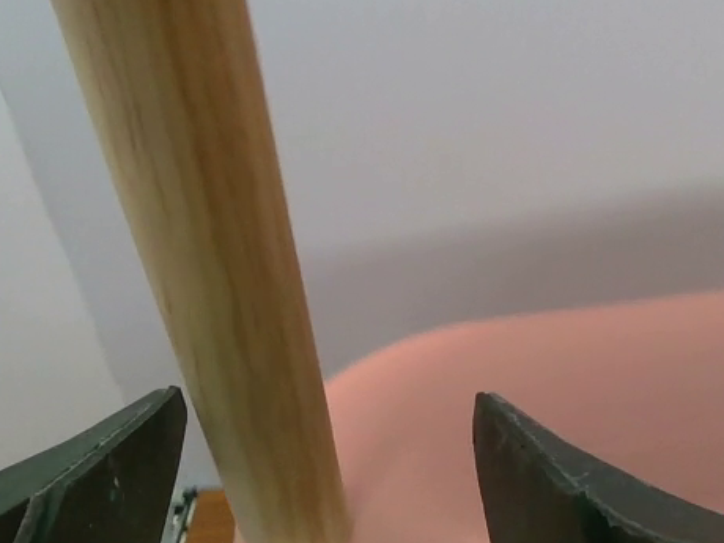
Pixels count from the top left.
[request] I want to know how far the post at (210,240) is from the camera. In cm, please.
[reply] 10.0 cm.
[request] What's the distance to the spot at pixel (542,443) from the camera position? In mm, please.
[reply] 107 mm.
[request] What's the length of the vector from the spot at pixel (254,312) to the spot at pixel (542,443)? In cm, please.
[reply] 5.6 cm.
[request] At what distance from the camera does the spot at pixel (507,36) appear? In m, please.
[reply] 0.306 m.
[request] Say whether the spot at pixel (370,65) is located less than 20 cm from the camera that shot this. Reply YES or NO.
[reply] NO.
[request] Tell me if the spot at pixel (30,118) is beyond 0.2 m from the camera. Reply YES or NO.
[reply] YES.
